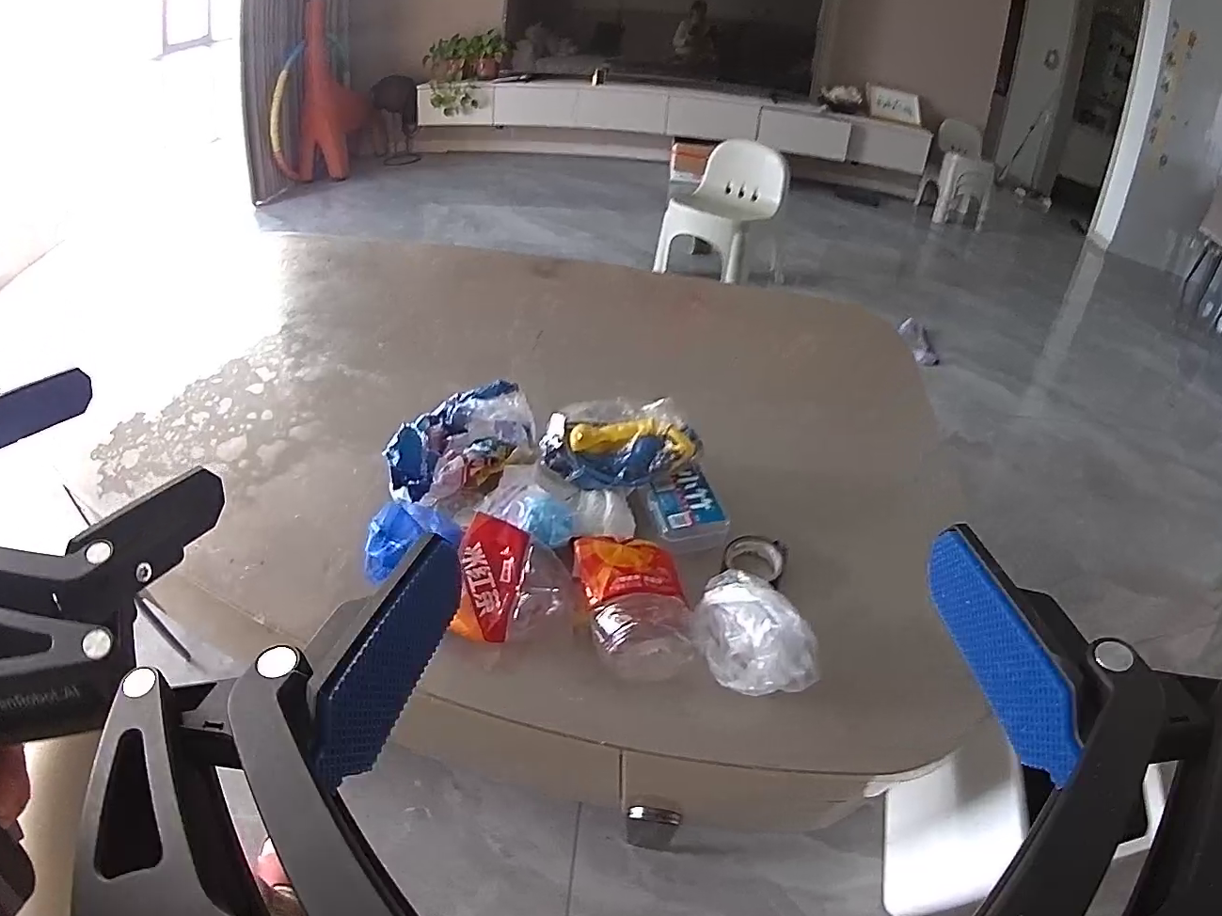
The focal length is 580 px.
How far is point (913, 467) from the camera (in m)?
0.55
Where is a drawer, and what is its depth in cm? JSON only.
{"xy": [819, 136], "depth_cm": 261.9}
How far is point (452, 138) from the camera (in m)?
2.75
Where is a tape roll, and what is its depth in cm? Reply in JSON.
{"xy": [762, 557], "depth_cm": 44.5}
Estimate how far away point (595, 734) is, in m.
0.31
